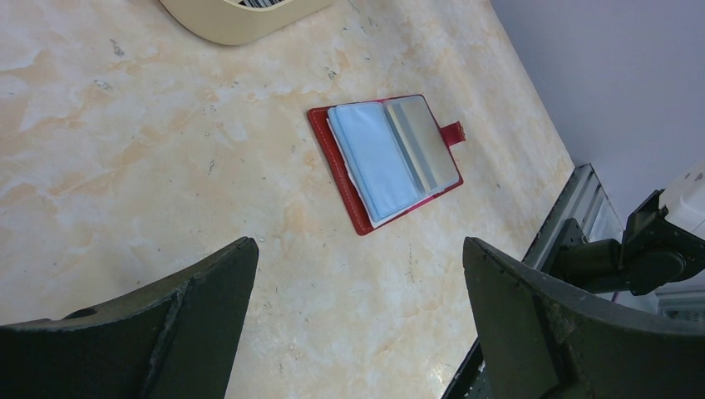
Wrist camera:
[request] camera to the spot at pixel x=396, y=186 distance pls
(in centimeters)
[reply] Looks like 29.9 centimeters.
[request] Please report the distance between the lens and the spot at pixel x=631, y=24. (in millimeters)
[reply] Close to 564 millimeters.
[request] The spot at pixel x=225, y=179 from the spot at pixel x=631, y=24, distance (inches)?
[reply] I'd say 26.6 inches.
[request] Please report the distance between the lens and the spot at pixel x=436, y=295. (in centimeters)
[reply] Approximately 30.6 centimeters.
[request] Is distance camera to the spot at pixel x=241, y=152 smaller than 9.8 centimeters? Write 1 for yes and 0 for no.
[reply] 0
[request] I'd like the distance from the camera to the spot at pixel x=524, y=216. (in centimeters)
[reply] About 45.1 centimeters.
